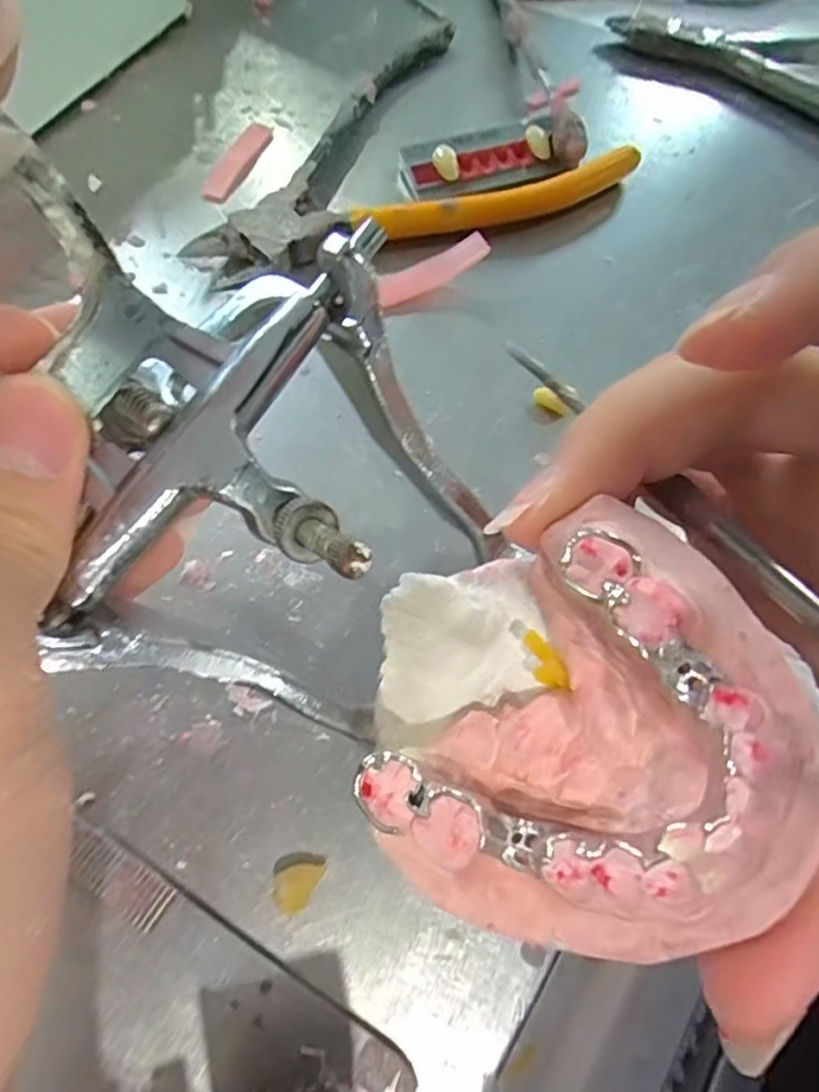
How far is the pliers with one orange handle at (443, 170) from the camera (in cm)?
22.7
